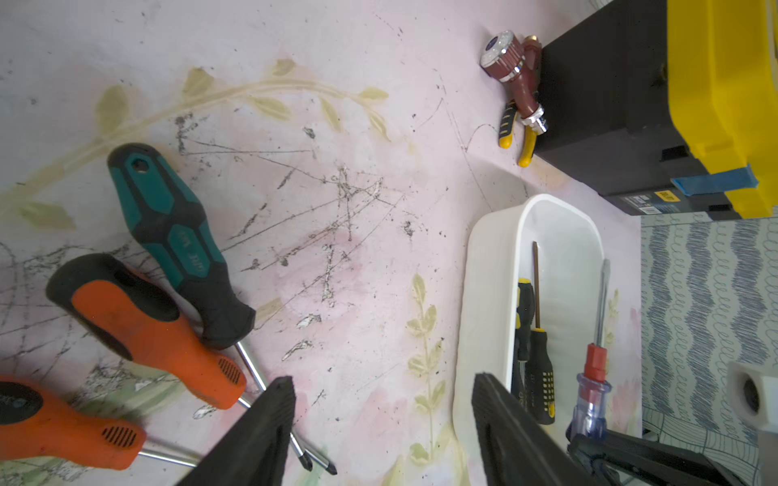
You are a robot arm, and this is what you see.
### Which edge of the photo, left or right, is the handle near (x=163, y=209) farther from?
right

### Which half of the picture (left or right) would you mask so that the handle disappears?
left

